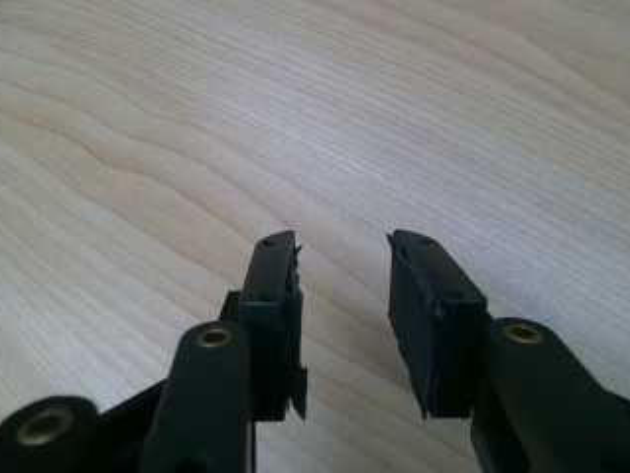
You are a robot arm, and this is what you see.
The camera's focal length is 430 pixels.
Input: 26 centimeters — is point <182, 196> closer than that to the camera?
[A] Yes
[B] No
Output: A
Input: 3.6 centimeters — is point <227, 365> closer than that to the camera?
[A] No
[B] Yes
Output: A
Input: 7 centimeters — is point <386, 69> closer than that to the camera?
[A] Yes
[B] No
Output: B
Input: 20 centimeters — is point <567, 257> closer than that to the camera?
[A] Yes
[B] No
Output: A
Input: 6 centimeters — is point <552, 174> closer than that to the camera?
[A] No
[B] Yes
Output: A
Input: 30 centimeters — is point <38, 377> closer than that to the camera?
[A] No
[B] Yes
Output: B
